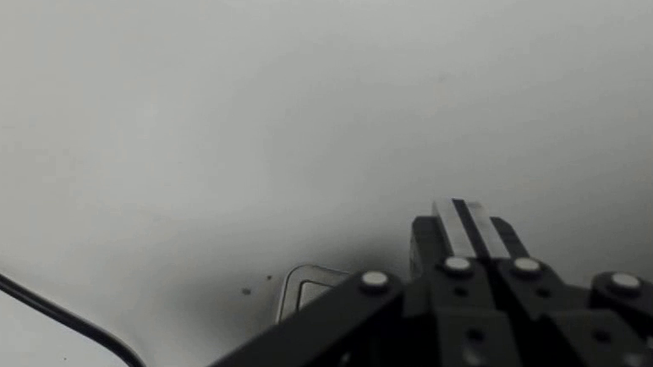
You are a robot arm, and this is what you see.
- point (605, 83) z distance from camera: 23.3 centimetres
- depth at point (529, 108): 24.3 centimetres
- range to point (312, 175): 27.5 centimetres
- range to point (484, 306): 11.0 centimetres
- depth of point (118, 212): 30.1 centimetres
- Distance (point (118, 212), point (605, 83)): 23.8 centimetres
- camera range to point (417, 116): 25.0 centimetres
